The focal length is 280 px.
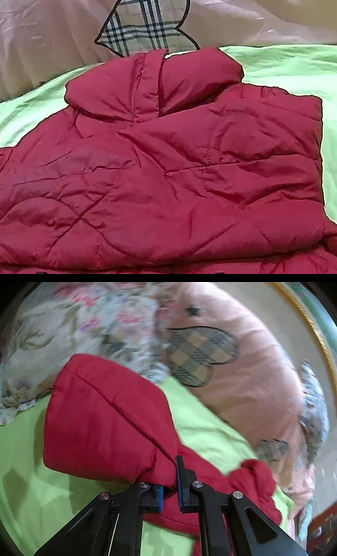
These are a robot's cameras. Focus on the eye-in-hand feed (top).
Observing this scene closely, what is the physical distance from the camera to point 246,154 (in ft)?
0.841

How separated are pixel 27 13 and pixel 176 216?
486 millimetres

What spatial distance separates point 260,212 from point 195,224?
57mm

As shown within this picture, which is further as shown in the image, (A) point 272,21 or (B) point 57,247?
(A) point 272,21

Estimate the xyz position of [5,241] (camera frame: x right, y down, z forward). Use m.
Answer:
(-0.180, 0.110, 0.252)

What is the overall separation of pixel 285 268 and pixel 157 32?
1.410 feet

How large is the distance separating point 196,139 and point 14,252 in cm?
22.8

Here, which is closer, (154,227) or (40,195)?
(154,227)

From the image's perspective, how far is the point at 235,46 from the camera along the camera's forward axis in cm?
47.2

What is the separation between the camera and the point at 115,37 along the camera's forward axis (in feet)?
1.632

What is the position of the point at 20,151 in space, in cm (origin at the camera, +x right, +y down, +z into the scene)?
(-21.3, 1.3, 36.1)

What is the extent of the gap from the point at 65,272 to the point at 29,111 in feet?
1.309

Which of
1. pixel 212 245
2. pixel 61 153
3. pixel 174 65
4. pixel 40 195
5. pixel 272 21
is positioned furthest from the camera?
pixel 272 21

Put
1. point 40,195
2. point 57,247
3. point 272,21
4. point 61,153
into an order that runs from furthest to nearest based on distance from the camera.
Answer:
1. point 272,21
2. point 61,153
3. point 40,195
4. point 57,247

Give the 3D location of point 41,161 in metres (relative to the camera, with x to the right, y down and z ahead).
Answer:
(-0.154, 0.025, 0.312)

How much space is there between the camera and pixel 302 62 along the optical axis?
1.401 feet

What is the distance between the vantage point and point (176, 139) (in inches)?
11.37

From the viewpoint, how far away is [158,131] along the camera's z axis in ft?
0.995

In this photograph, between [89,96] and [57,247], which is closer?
[57,247]

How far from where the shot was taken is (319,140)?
0.260m

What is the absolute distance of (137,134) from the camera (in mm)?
309

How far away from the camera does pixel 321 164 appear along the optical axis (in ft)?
0.808

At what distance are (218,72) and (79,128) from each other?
0.215 metres
